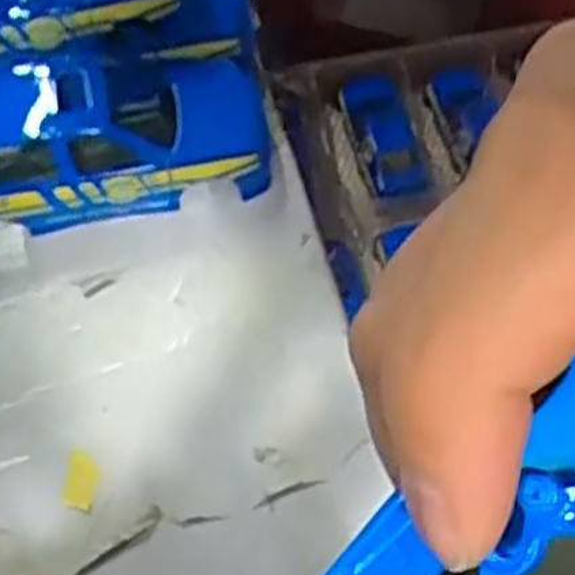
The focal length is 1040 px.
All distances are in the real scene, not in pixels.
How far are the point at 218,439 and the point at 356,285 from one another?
51.8 cm

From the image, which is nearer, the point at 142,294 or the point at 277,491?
the point at 277,491

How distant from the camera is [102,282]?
365 mm

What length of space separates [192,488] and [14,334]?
0.274 ft

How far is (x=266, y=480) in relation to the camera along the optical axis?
1.058 ft

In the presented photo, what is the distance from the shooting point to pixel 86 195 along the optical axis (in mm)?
359

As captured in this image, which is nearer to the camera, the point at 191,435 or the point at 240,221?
the point at 191,435

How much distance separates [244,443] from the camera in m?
0.328

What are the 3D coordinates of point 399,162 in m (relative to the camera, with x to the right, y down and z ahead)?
(0.099, -0.109, 0.930)

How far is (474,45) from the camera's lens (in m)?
1.000

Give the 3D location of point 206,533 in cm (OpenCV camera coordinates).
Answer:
(-2.5, 7.6, 31.5)

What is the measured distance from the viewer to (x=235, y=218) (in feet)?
1.228

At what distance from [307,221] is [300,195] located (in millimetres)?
13

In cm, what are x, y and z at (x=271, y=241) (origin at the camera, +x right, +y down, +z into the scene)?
(-0.6, -1.6, 37.0)

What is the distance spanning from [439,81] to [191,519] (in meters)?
0.725

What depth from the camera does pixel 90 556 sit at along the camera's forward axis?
31.2cm

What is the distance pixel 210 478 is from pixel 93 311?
2.96 inches

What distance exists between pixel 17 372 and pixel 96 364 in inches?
1.03

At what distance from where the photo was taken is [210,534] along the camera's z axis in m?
0.315

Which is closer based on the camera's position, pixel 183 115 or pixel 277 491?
pixel 277 491

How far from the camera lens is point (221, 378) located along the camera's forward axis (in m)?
0.339
